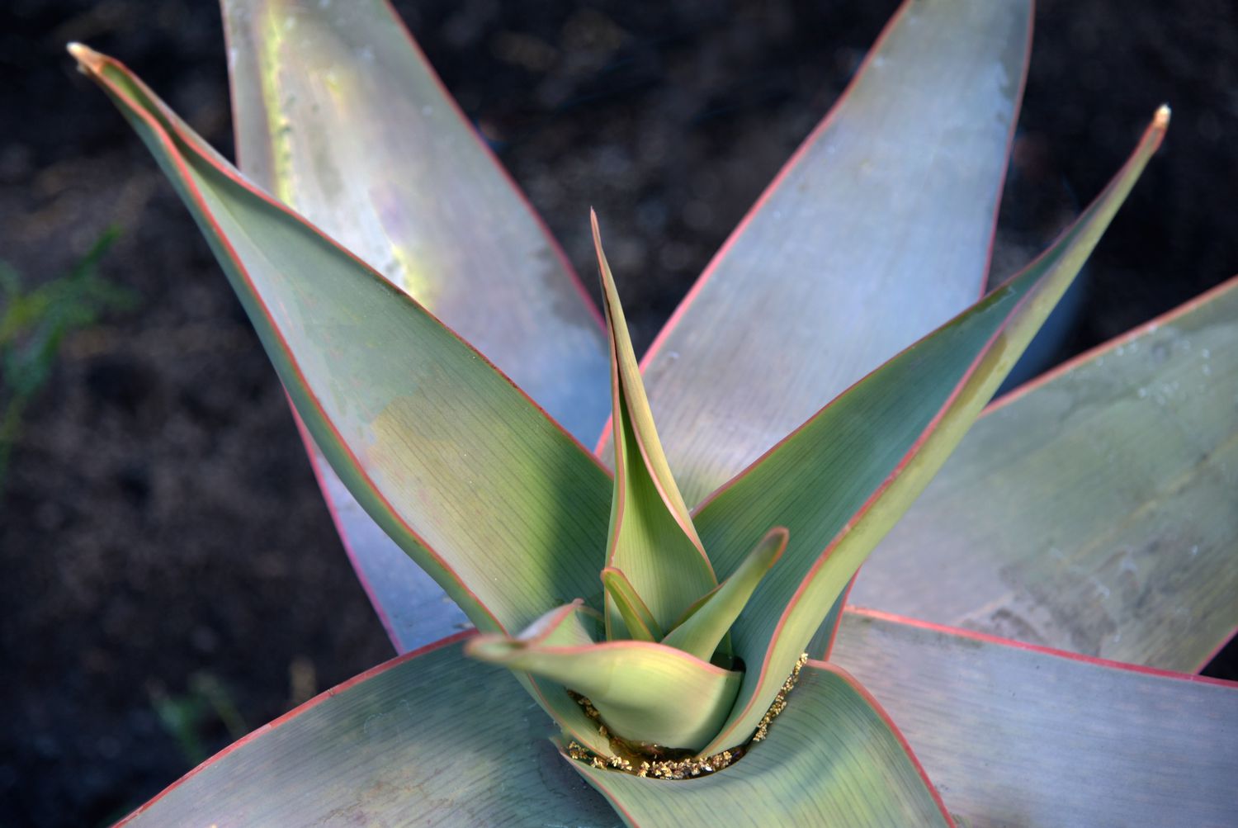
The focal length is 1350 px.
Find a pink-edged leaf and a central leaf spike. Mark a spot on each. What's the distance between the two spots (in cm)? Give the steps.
Pink-edged leaf: pixel (396, 401), depth ≈ 49.6 cm
Central leaf spike: pixel (643, 496), depth ≈ 47.8 cm
Gap across the image ≈ 9.6 cm
Depth gap = 49.6 − 47.8 = 1.8 cm
Distance = √(gap across the image² + depth gap²) = √(9.6² + 1.8²) = 9.8 cm
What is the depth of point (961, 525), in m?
0.630
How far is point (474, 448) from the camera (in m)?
0.505
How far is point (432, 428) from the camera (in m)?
0.501
